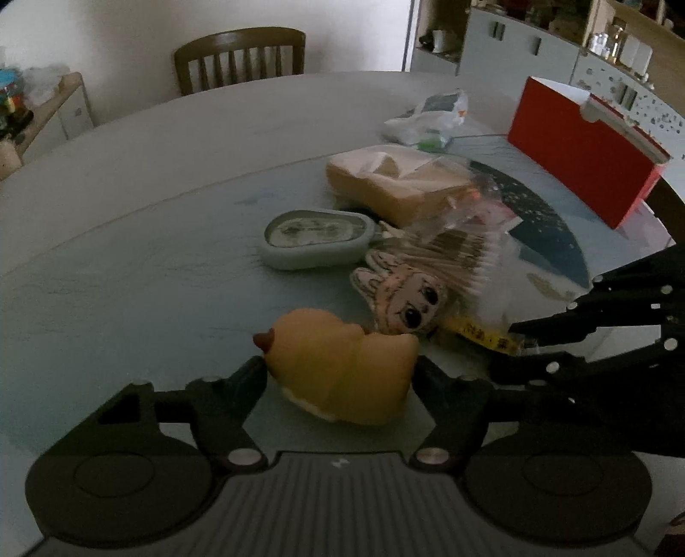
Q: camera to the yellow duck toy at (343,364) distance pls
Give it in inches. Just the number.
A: 4.8
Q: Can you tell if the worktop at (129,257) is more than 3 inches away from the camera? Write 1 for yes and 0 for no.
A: 1
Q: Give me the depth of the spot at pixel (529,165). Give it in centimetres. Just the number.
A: 35.0
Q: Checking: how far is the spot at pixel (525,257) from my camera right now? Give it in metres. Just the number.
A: 0.240
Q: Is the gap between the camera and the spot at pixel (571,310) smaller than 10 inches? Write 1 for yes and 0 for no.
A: 1
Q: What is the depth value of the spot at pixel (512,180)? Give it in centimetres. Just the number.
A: 31.7
